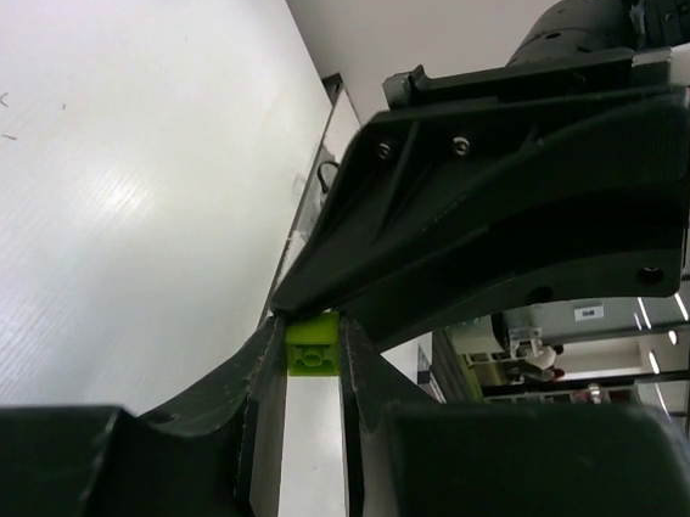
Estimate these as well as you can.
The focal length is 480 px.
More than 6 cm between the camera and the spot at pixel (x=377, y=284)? yep
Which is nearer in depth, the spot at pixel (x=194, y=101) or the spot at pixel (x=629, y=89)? the spot at pixel (x=629, y=89)
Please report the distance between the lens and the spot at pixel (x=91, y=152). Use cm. 33.0 cm
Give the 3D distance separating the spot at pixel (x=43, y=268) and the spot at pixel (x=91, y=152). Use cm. 9.5 cm
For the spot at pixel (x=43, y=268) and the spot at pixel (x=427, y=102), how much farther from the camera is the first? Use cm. 10.7 cm
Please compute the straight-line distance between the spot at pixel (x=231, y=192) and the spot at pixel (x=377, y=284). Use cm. 37.2 cm
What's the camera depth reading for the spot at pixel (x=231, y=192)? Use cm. 48.6 cm
